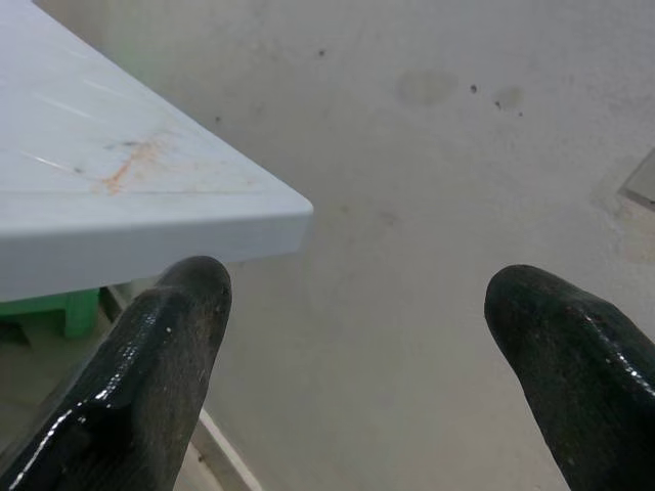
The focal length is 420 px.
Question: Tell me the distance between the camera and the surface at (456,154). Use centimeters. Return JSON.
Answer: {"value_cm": 48.9}

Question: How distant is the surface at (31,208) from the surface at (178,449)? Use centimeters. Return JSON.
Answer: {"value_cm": 22.1}

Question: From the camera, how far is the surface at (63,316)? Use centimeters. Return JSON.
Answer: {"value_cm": 102.2}

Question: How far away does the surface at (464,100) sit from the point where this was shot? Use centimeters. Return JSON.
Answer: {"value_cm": 47.6}

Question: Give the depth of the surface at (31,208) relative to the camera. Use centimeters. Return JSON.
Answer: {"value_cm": 23.2}

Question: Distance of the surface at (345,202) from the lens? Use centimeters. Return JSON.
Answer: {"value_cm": 59.9}

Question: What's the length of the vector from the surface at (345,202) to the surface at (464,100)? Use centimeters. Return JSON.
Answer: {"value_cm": 20.9}

